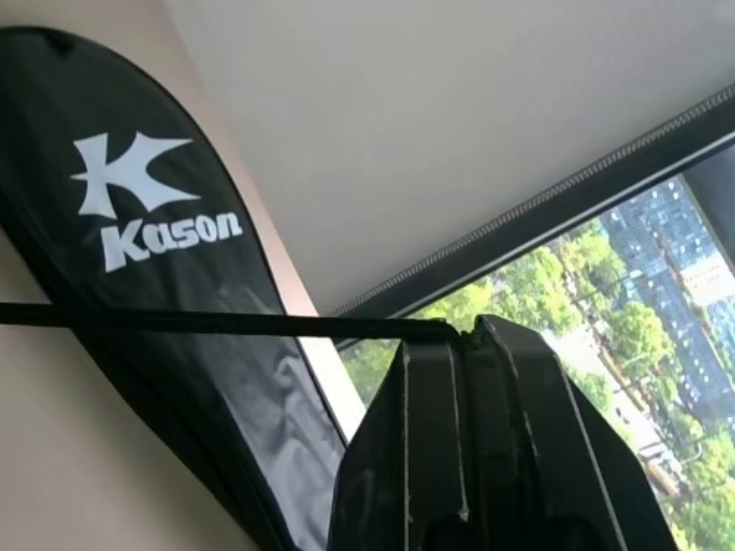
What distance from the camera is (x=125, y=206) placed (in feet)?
1.366

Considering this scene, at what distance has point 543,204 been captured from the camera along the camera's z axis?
817 millimetres

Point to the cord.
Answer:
[153,316]

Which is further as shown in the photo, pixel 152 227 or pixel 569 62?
pixel 569 62

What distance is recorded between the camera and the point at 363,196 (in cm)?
85.8

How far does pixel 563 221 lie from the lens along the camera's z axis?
817 mm

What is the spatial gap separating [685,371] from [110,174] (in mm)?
1068

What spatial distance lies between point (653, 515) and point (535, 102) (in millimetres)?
787

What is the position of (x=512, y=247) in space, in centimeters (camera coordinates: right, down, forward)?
(21.5, -4.2, 84.2)

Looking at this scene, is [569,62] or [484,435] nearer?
[484,435]

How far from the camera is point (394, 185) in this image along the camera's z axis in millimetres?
847

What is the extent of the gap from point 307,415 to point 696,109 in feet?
2.144

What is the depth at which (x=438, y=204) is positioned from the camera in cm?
84.8

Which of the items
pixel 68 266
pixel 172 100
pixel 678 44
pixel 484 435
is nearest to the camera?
pixel 484 435

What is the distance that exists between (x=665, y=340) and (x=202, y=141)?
0.939 m

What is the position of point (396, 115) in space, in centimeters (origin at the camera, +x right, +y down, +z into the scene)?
(4.2, -22.5, 80.7)

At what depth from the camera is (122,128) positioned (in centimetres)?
45.6

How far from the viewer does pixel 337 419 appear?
507 millimetres
